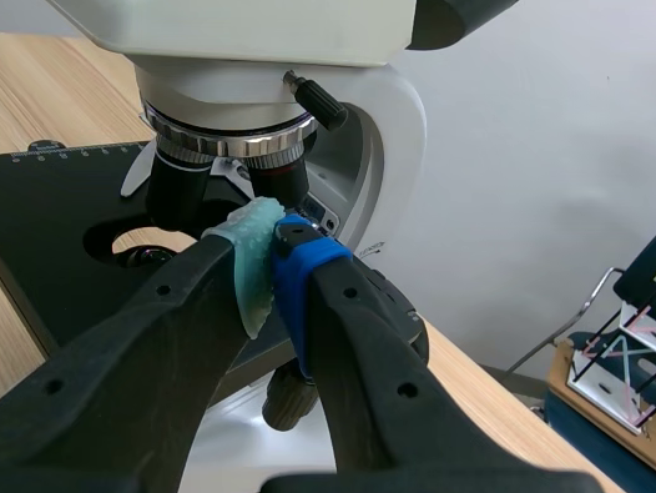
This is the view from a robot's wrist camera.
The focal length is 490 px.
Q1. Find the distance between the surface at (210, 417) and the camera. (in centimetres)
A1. 27.7 cm from the camera.

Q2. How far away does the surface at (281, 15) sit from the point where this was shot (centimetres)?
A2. The camera is 12.8 cm from the surface at (281, 15).

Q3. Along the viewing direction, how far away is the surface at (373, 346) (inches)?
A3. 3.1 in or so.

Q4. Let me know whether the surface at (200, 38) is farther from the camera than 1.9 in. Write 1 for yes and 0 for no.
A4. 1

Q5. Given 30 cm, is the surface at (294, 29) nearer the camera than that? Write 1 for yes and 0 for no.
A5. 1

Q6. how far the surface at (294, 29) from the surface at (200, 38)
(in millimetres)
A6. My estimate is 31 mm.

